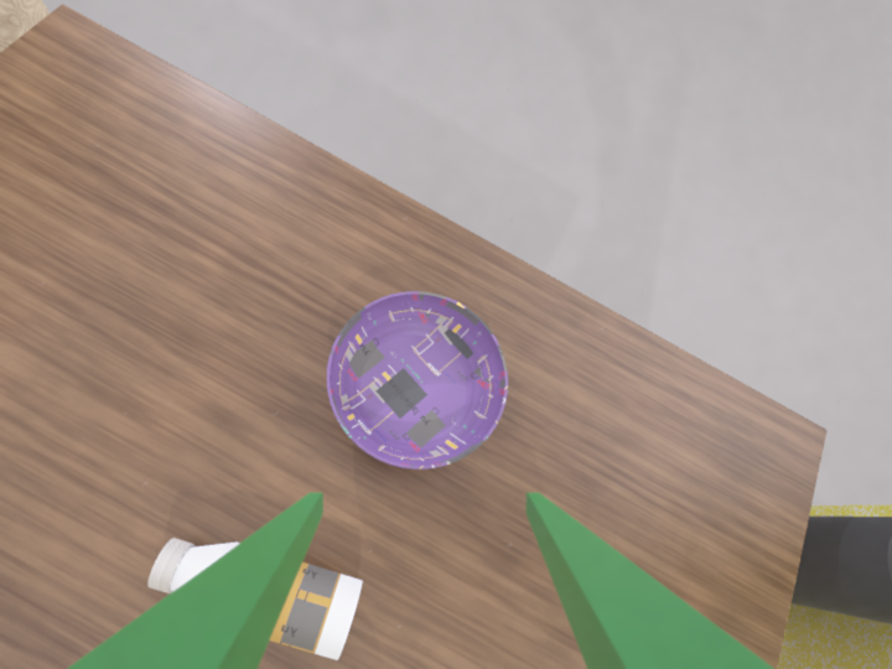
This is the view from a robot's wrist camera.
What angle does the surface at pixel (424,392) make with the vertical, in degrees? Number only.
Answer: 90
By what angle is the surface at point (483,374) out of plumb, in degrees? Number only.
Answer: 40
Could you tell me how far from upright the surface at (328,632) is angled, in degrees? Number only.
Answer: 74
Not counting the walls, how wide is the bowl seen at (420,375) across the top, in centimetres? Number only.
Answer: 13.0
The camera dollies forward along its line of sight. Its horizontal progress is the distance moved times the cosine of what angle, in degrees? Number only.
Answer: 69
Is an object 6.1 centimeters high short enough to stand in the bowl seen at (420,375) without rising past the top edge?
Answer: No.
